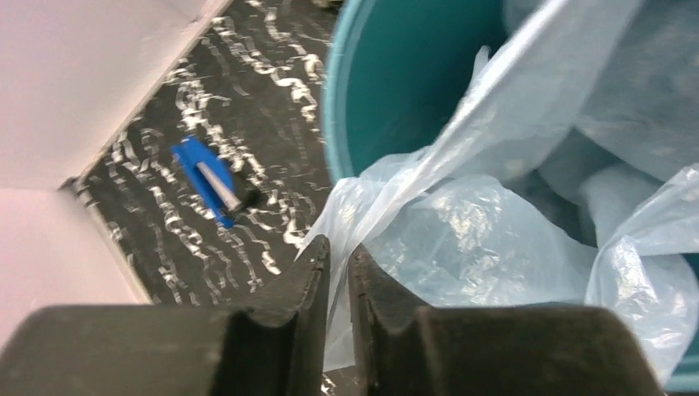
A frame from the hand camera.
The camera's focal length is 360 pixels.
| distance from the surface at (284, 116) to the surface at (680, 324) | 45 centimetres |
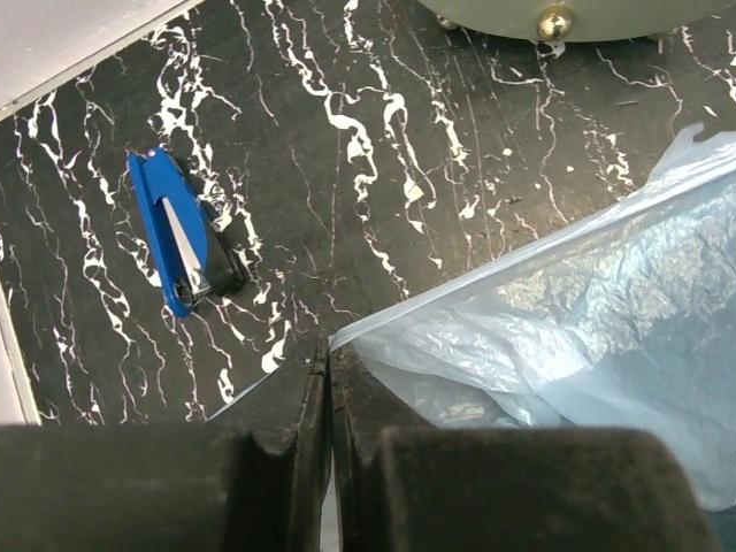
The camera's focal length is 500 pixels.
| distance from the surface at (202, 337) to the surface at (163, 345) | 4 centimetres |
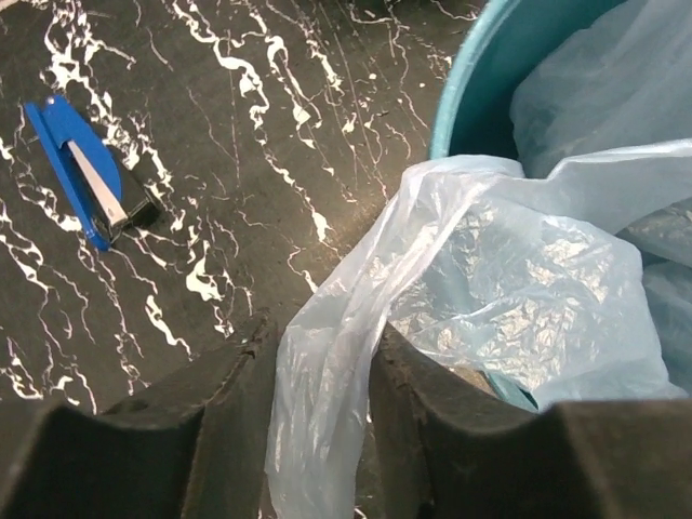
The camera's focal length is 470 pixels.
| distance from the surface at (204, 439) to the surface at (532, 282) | 14 centimetres |
